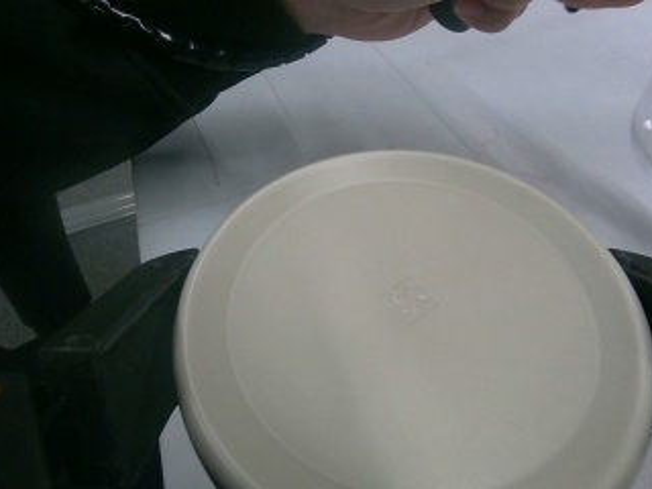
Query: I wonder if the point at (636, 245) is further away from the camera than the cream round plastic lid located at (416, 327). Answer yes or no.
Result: yes
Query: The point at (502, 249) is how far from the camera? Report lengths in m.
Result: 0.079
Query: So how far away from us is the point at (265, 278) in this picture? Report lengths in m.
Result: 0.079
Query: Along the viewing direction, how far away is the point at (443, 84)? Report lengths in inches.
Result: 12.7
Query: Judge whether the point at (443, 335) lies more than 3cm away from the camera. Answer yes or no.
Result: yes
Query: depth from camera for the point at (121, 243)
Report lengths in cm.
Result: 112.7
